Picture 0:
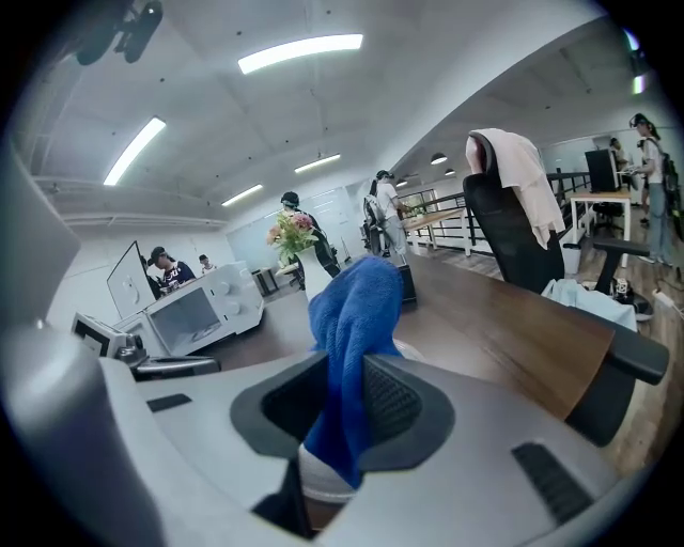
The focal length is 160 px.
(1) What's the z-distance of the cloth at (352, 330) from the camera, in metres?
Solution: 0.11 m
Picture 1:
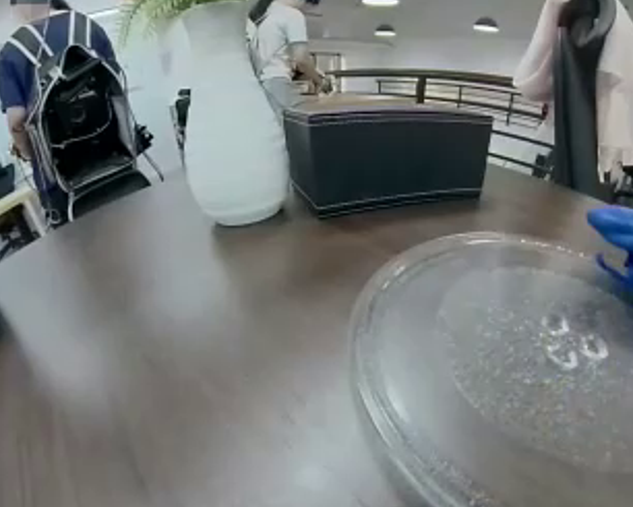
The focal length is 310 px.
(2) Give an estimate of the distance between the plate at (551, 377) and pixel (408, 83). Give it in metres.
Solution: 4.31 m
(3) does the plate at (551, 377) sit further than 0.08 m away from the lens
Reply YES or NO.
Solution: YES
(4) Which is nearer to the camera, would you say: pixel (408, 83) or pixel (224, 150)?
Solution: pixel (224, 150)
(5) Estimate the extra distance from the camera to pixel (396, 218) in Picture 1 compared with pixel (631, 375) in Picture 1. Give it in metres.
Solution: 0.21 m
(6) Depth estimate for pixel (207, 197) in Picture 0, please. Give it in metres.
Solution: 3.78 m
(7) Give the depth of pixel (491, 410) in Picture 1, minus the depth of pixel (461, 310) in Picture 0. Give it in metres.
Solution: -0.17 m
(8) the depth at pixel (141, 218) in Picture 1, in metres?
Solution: 0.43 m
